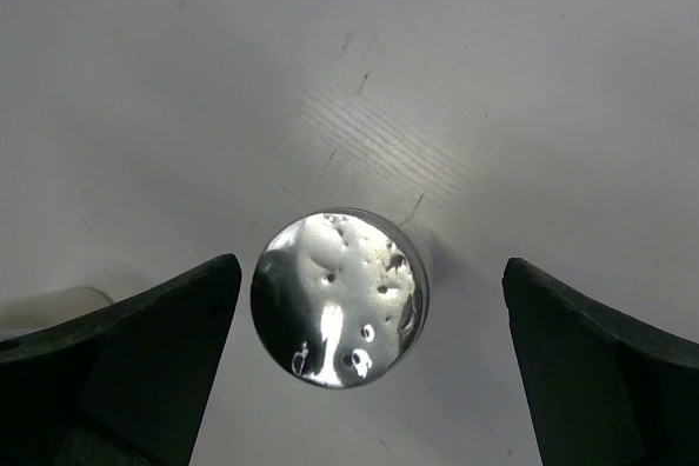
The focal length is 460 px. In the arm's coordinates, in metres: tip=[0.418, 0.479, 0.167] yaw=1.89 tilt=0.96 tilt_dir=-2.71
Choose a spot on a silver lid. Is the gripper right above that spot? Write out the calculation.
Silver lid: pixel (341, 281)
Spot straight below the gripper: (369, 266)
Offset right in the picture ≈ -0.006 m
Offset up in the picture ≈ -0.003 m
Picture right, in the arm's axes = (cos(yaw), sin(yaw)) = (cos(1.89), sin(1.89)) = (-0.314, 0.949)
Picture up, in the arm's axes = (-sin(yaw), cos(yaw)) = (-0.949, -0.314)
Move = offset right * picture right + offset up * picture up = -0.006 * (-0.314, 0.949) + (-0.003) * (-0.949, -0.314) = (0.005, -0.005) m
Goal = tip + move = (0.418, 0.479) + (0.005, -0.005) = (0.423, 0.474) m
Distance to move = sqrt(0.005^2 + (-0.005)^2) = 0.007 m
Lined up (within 0.02 m)? 0.007 < 0.02, so yes
